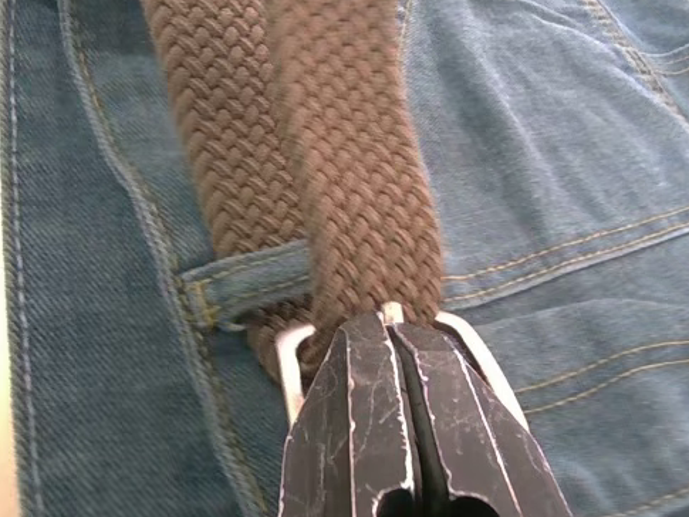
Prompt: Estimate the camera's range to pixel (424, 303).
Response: Roughly 4.2 inches

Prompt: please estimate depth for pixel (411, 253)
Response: Roughly 4.3 inches

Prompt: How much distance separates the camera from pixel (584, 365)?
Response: Roughly 6.1 inches

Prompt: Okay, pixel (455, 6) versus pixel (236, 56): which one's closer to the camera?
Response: Pixel (236, 56)

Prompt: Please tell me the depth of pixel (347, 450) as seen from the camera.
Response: Roughly 2.4 inches

